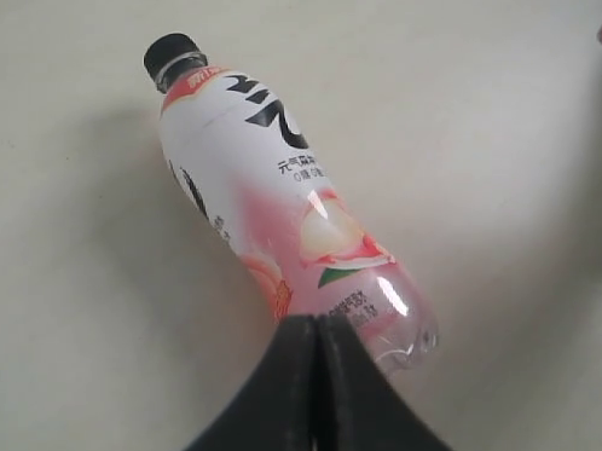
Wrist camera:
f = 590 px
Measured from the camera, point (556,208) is 37 cm away.
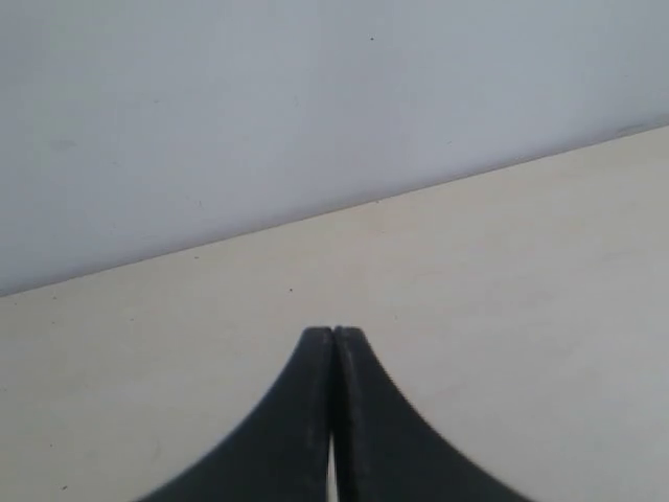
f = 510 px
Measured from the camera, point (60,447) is 34 cm away.
